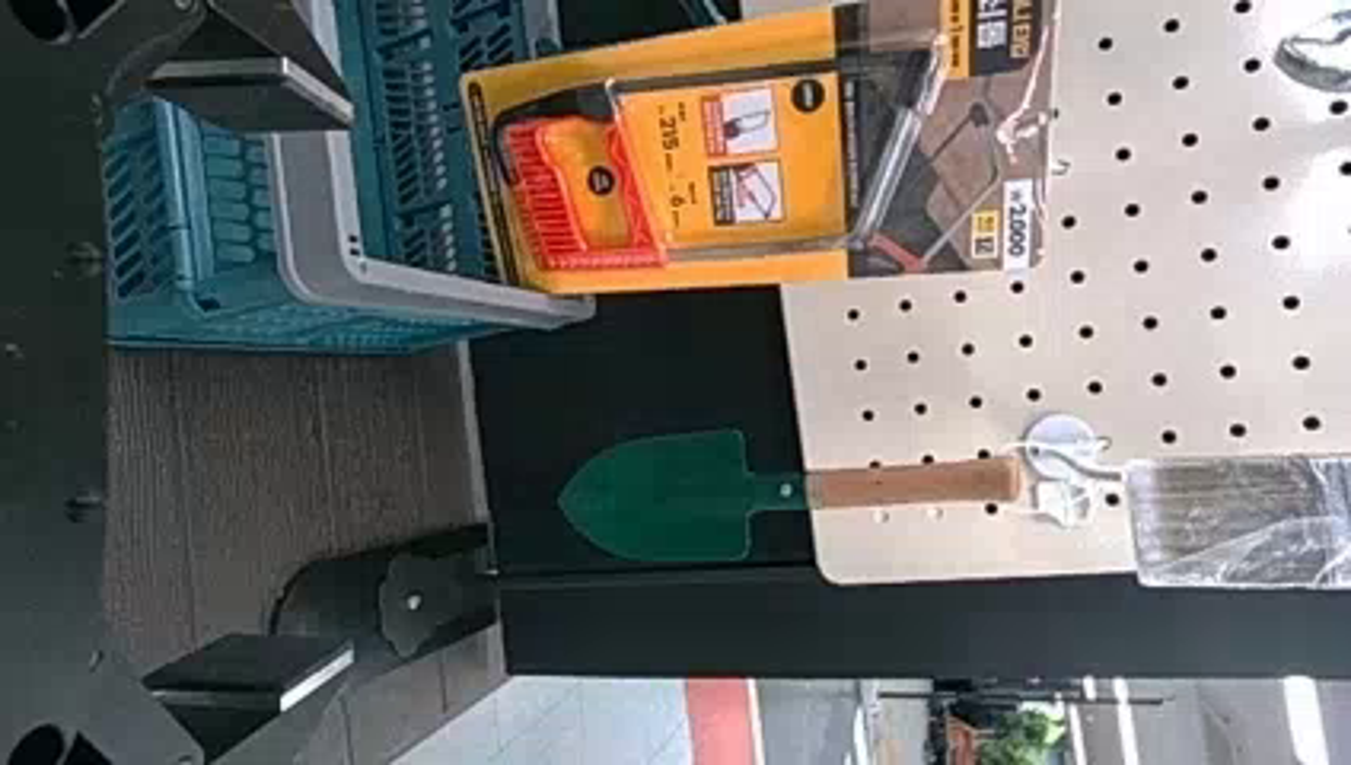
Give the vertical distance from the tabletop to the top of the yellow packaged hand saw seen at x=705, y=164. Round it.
37cm.
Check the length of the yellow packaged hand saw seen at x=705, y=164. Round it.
20cm.
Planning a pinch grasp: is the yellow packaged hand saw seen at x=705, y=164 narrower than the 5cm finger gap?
No.
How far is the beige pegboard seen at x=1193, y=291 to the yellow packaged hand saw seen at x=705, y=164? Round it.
25cm.
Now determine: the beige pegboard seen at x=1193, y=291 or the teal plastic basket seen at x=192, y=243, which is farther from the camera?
The beige pegboard.
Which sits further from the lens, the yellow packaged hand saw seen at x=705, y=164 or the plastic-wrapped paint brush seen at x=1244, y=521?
The yellow packaged hand saw.
